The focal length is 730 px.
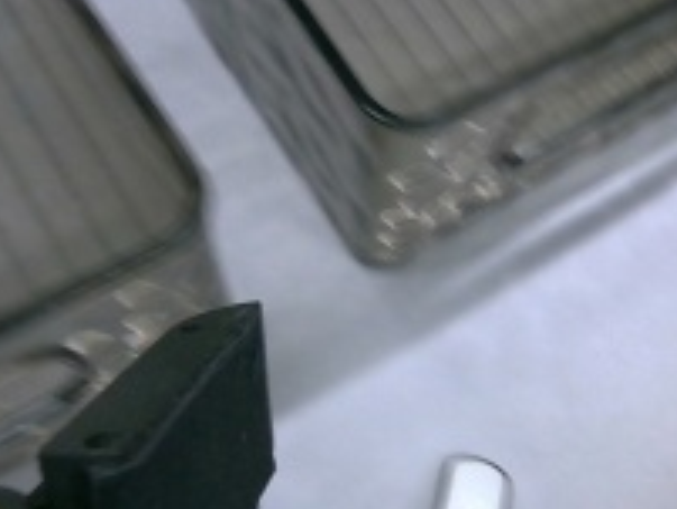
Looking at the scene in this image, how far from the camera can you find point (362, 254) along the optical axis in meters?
0.20

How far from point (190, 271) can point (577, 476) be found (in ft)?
0.38

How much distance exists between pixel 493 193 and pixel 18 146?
0.13 meters

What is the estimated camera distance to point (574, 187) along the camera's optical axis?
219mm

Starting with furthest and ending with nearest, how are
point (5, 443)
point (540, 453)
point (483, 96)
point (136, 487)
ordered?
point (540, 453)
point (5, 443)
point (483, 96)
point (136, 487)

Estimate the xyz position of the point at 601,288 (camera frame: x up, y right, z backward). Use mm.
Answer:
(-10, 78, -207)

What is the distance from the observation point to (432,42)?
9.25 inches

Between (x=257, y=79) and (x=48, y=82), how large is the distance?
6.4 cm

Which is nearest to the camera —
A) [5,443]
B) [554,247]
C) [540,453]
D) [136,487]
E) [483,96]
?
[136,487]

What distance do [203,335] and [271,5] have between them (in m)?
0.09

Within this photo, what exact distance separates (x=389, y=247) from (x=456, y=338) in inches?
1.27

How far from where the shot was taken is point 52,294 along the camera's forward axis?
0.13m

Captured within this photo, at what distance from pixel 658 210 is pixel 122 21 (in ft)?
0.56

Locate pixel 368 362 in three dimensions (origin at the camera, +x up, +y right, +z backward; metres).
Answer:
(-0.029, 0.009, -0.199)

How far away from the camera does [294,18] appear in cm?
15.0

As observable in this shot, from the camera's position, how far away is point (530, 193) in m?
0.22

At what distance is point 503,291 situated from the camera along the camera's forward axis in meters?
0.21

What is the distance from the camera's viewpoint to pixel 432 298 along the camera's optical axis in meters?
0.20

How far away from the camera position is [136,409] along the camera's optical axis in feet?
0.25

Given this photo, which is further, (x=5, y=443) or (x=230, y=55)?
(x=230, y=55)

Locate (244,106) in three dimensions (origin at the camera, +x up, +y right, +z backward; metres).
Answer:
(0.043, -0.026, -0.227)

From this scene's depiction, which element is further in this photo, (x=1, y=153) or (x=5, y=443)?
(x=1, y=153)
